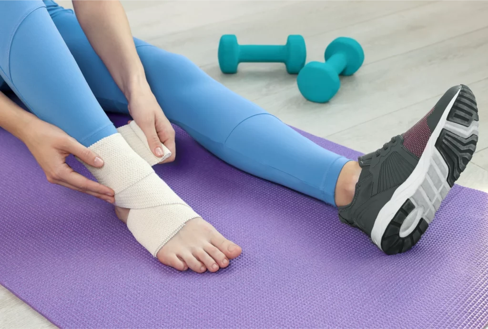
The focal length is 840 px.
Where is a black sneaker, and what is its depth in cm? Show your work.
Location: (414, 174)
Edge pixels: (368, 234), (473, 95)
Apparent size = √((473 − 368)² + (234 − 95)²) = 174 px
Physical size ≈ 24.4 cm
Distance from the camera = focal length × physical size ÷ apparent size = 840 × 24.4 ÷ 174 = 117.8 cm
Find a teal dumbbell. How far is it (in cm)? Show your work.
Location: (261, 54)
Edge pixels: (218, 54), (305, 54)
Apparent size = 305 − 218 = 87 px
Physical size ≈ 18.2 cm
Distance from the camera = focal length × physical size ÷ apparent size = 840 × 18.2 ÷ 87 = 175.7 cm
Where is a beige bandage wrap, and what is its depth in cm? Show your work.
Location: (140, 193)
Edge pixels: (101, 140), (172, 236)
Apparent size = √((172 − 101)² + (236 − 140)²) = 119 px
Physical size ≈ 17.4 cm
Distance from the camera = focal length × physical size ÷ apparent size = 840 × 17.4 ÷ 119 = 122.8 cm
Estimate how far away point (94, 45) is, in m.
1.406
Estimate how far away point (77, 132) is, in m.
1.220
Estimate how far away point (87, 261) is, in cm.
122.4
